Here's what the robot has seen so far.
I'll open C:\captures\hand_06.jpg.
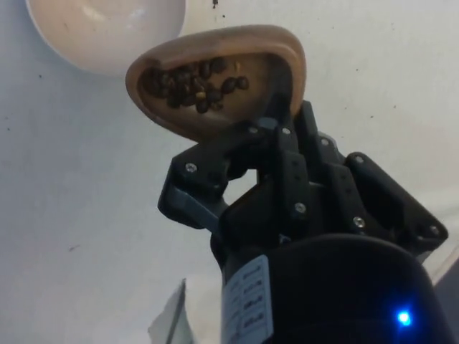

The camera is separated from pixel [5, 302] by 569 mm.
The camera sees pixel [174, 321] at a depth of 651 mm.
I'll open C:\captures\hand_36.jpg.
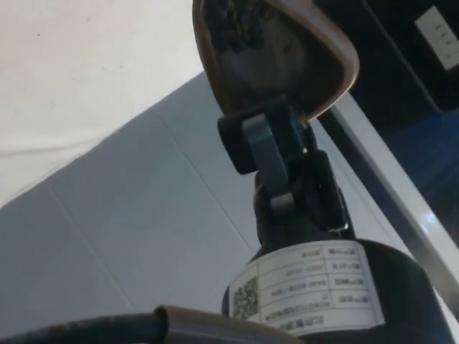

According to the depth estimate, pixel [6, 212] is 1400 mm from the camera.
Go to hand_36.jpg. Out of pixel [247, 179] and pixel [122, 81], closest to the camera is pixel [122, 81].
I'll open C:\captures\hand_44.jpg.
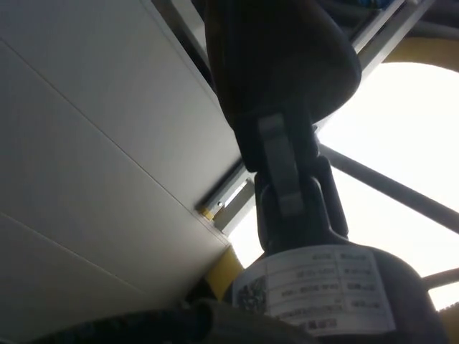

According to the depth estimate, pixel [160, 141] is 1772 mm from the camera.
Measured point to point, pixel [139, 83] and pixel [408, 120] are 1417 mm apart.
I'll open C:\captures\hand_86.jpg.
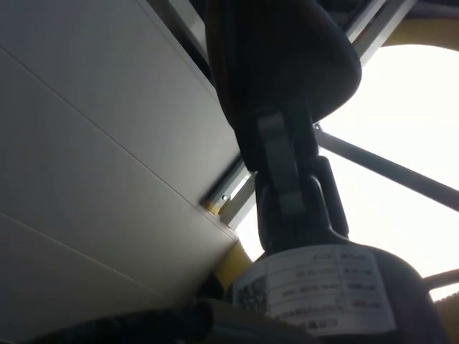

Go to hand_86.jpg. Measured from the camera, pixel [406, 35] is 2571 mm away.
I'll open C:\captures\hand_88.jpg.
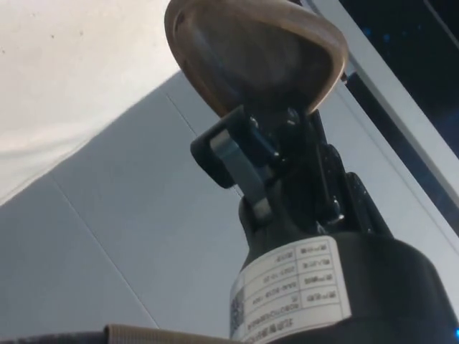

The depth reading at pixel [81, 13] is 350 mm.
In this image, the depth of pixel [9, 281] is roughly 1256 mm.
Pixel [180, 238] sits 1284 mm from the camera.
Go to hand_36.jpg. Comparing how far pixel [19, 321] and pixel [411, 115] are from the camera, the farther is pixel [411, 115].
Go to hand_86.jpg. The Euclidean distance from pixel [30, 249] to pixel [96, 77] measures 659 mm.
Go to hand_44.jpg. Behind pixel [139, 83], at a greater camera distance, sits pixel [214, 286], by 710 mm.
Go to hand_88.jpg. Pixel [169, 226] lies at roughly 1282 mm from the camera.
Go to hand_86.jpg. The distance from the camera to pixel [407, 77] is 2324 mm.
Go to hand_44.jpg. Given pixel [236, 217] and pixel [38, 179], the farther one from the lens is pixel [236, 217].
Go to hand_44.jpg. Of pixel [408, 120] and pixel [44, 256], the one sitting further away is pixel [408, 120].
